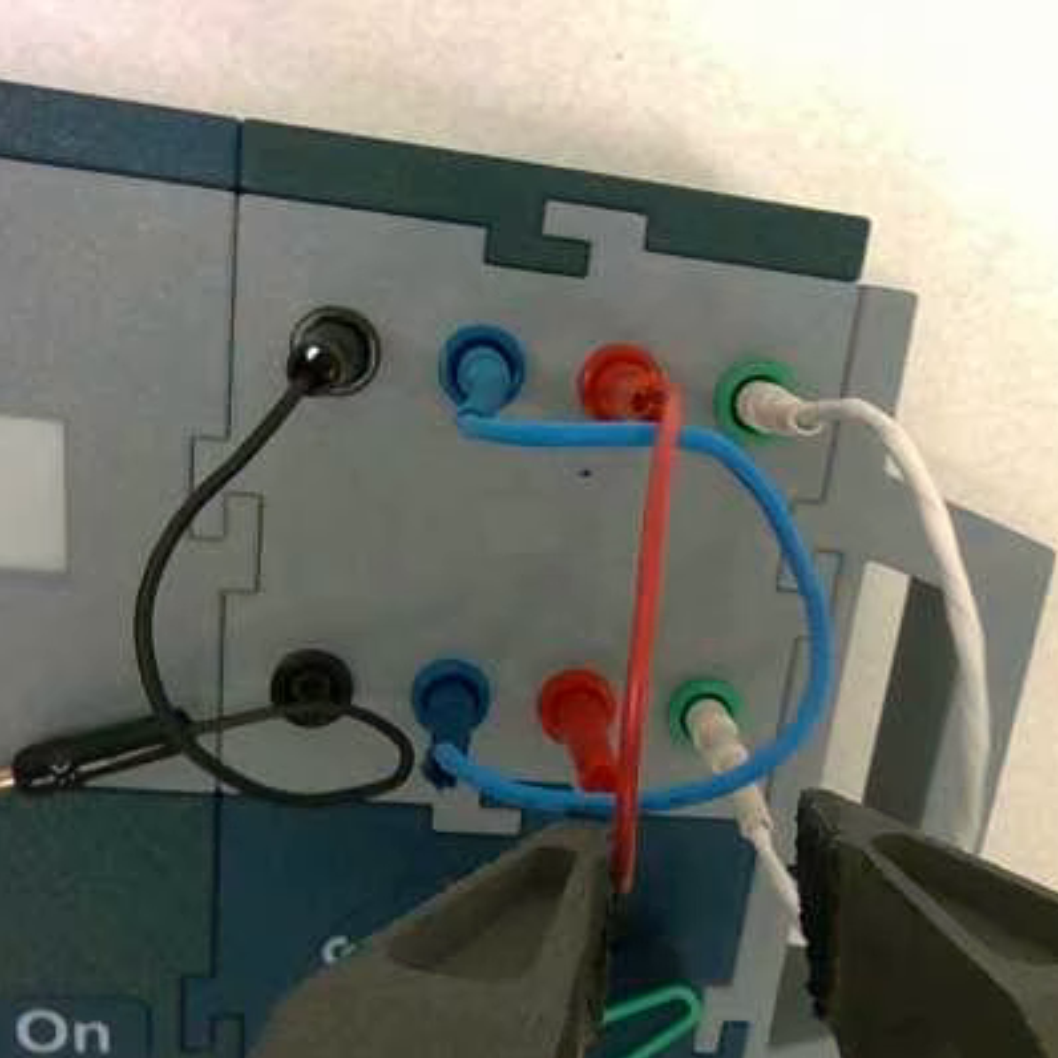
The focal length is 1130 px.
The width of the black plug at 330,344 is 0.5 inches.
